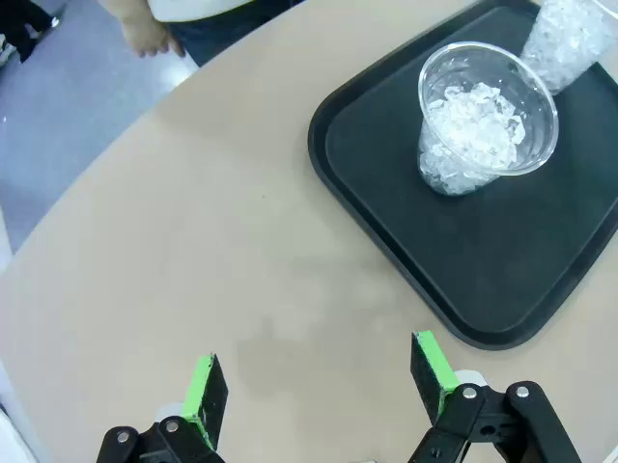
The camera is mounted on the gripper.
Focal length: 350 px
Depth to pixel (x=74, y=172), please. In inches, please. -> 52.1in
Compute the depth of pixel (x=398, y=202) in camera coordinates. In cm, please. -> 28.2cm
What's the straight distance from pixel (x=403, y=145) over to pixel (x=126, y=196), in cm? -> 26.7cm
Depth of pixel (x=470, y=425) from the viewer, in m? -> 0.079m
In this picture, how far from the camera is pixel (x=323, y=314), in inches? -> 11.0in
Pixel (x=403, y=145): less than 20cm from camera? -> no
